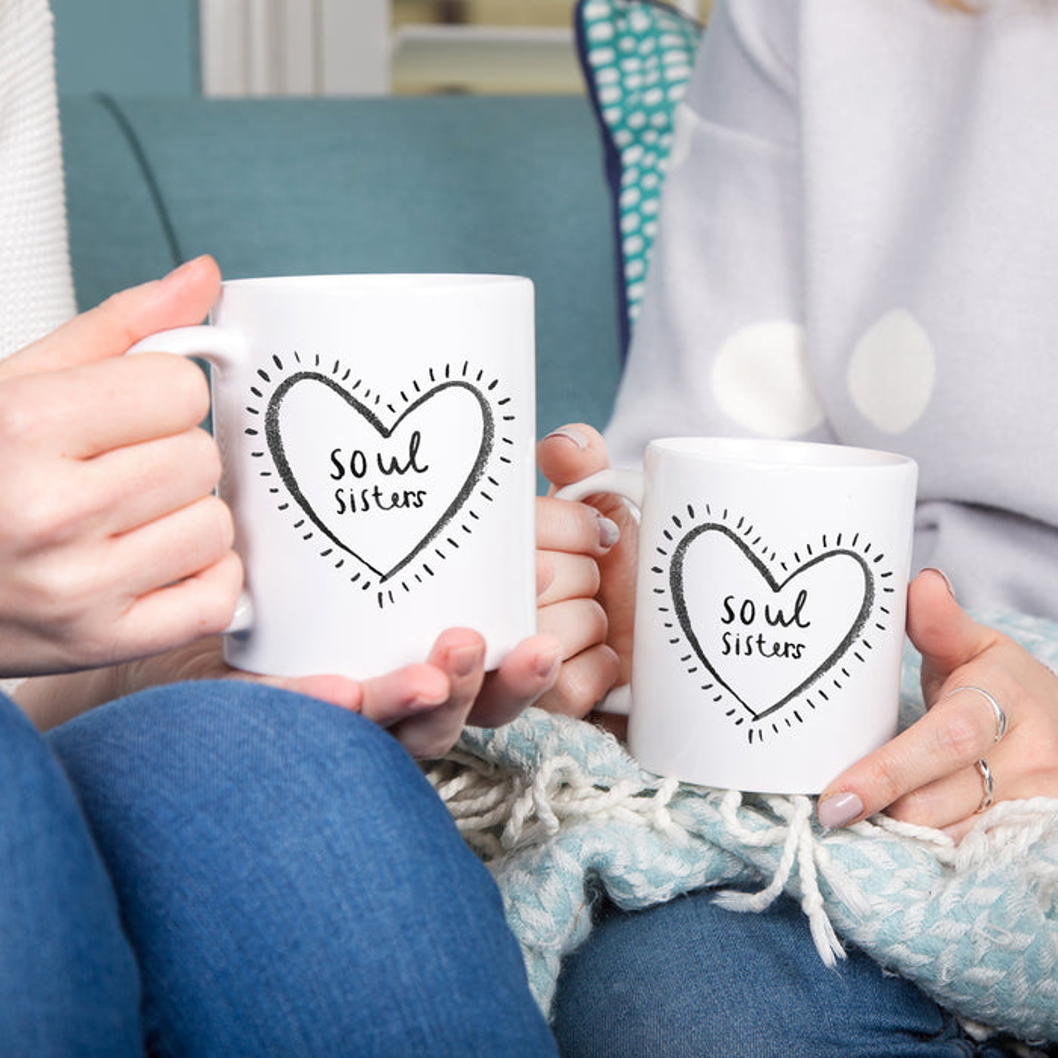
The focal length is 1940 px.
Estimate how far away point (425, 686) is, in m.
0.468
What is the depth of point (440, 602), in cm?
48.2
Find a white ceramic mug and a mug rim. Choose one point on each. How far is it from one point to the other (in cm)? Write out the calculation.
White ceramic mug: at (374, 463), depth ≈ 46.9 cm
Mug rim: at (375, 281), depth ≈ 50.6 cm
Gap in the image plane ≈ 4.9 cm
Depth gap = 50.6 − 46.9 = 3.7 cm
Total distance = √(gap in the image plane² + depth gap²) = √(4.9² + 3.7²) = 6.1 cm
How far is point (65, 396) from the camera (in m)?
0.448
